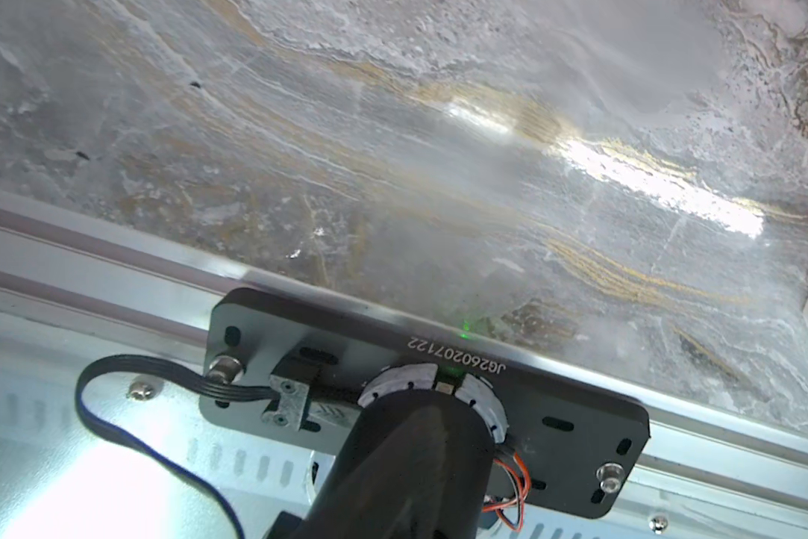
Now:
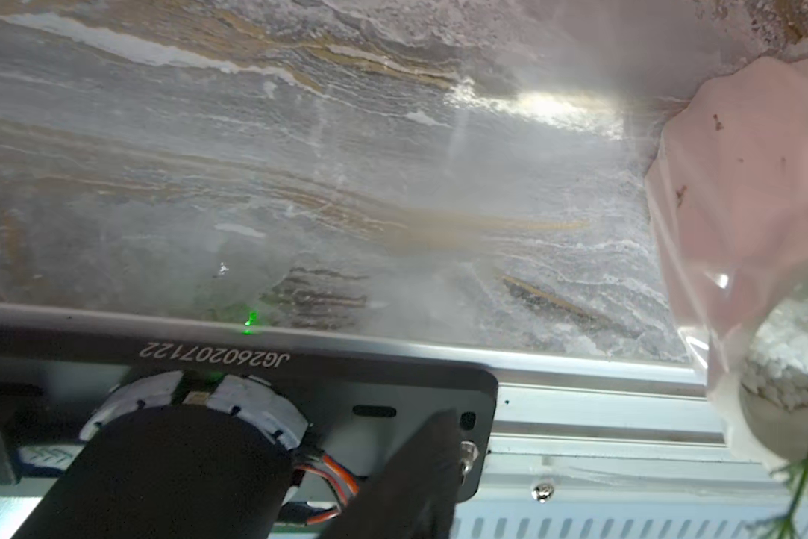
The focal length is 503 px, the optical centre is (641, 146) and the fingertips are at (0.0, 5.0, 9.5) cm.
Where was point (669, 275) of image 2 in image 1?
out of view
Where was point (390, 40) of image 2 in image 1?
[658, 149]
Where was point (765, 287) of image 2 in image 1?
out of view
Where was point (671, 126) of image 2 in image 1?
out of view
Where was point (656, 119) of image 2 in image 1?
out of view
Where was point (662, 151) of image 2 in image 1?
out of view
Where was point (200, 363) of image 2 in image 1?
[446, 360]
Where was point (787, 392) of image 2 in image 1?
out of view
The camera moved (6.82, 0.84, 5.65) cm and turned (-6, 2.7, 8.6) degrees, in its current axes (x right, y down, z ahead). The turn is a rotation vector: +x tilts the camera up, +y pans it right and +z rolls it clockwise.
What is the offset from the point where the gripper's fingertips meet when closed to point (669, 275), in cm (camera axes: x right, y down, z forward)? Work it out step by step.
Same point in image 1: out of view, so can't triangulate
Estimated depth ≈ 13.9 cm
Right of the camera ≈ 0.8 cm
Down from the camera ≈ 3.3 cm
From the fingertips = (right, down, depth) - fingertips = (0.8, 3.3, 13.9) - (0.0, 5.0, 9.5) = (0.8, -1.7, 4.4) cm
Would the fingertips close on that exact spot? no
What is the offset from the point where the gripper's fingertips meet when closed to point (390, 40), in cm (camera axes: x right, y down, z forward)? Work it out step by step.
Same point in image 1: (658, 149)
Lens distortion: small
With the camera's turn undone = (658, 149) rotated by (6, -2.7, -8.6) degrees = (631, 96)
Shift in x = 631 - 390 = 241 px
Pixels from centre = 631 - 641 = -10 px
Depth = (focal length · move right - pixels from centre · move ahead) / shift = (503 · 6.82 - (-10) · 5.65) / 241 = (3430.46 - (-56.5)) / 241 = 3486.96 / 241 = 14.5 cm
Right of the camera ≈ -7.2 cm
Down from the camera ≈ -2.9 cm
From the fingertips = (right, down, depth) - fingertips = (-7.2, -2.9, 14.5) - (0.0, 5.0, 9.5) = (-7.2, -7.9, 5.0) cm
Would the fingertips close on that exact spot? no
